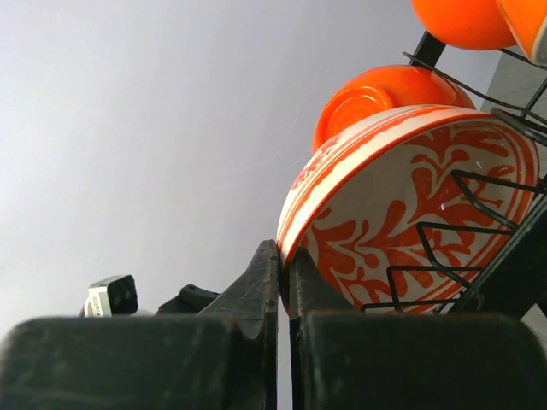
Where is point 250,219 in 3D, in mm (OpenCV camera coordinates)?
(-42, 27, 719)

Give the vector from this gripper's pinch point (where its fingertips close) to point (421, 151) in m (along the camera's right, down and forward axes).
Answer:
(0.057, -0.042, 0.004)

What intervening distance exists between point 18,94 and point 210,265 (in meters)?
0.460

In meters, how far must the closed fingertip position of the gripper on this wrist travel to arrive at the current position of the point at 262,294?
0.057

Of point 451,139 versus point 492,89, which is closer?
point 451,139

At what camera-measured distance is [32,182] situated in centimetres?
69.9

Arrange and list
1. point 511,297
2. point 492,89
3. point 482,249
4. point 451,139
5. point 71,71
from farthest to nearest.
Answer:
point 71,71 > point 492,89 > point 482,249 > point 451,139 > point 511,297

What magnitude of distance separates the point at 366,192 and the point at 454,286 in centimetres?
6.9

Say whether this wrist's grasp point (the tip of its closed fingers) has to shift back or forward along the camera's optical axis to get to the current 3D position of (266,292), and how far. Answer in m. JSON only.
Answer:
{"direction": "back", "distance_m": 0.055}

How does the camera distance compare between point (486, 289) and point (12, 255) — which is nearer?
point (486, 289)

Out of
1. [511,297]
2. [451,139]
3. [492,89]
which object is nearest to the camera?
[511,297]

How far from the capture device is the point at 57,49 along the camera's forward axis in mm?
675

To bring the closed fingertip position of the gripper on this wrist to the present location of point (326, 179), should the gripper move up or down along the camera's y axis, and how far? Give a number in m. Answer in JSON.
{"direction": "up", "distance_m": 0.028}

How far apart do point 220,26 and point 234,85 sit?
10.8 cm

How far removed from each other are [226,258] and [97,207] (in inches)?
10.25

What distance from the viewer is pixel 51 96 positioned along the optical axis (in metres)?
0.683

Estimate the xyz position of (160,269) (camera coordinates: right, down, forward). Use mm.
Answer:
(-218, 125, 726)

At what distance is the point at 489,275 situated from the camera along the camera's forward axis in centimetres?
9.8

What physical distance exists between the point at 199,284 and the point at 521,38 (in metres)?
0.694

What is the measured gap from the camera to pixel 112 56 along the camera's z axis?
0.679 metres

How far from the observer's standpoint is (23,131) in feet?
2.257

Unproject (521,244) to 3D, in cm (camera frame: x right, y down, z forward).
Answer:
(6.5, 1.0, 9.2)

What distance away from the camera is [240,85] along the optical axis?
691 millimetres

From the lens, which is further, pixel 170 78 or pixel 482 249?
pixel 170 78

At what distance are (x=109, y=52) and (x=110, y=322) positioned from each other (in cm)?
75.6

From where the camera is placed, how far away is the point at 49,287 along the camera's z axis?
724mm

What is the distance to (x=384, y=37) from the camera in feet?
2.254
